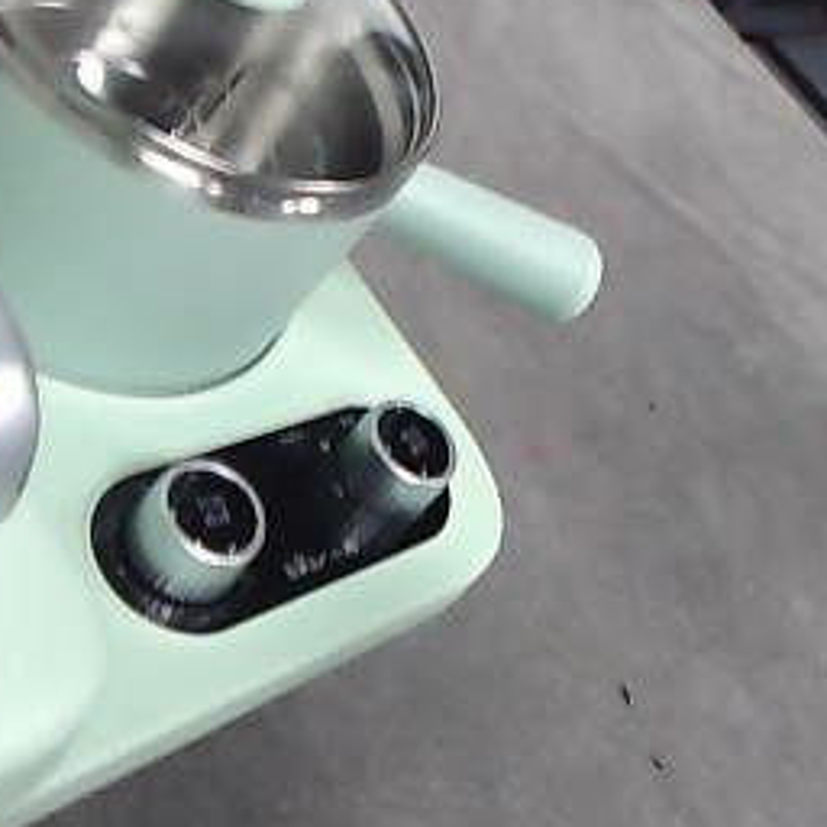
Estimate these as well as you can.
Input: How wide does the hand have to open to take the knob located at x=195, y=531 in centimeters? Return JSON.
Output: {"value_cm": 3.7}
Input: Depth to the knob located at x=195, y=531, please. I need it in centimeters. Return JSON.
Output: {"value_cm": 38.2}
